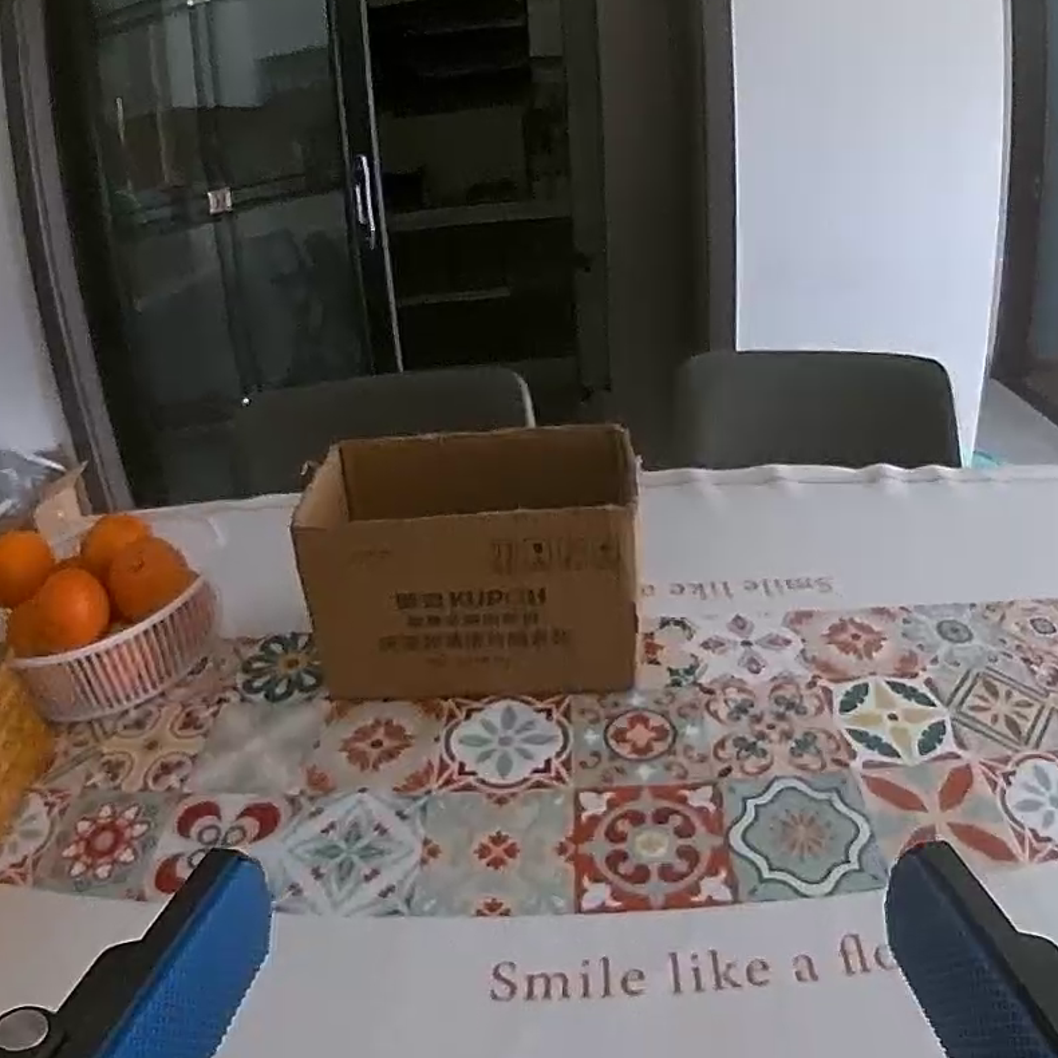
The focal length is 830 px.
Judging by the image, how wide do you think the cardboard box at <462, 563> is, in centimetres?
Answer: ~22.6 centimetres.
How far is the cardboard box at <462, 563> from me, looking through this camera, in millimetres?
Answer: ~535 millimetres.
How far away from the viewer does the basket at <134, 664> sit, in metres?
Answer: ~0.590 metres.
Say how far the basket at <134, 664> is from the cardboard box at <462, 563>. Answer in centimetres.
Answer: ~29.1 centimetres.
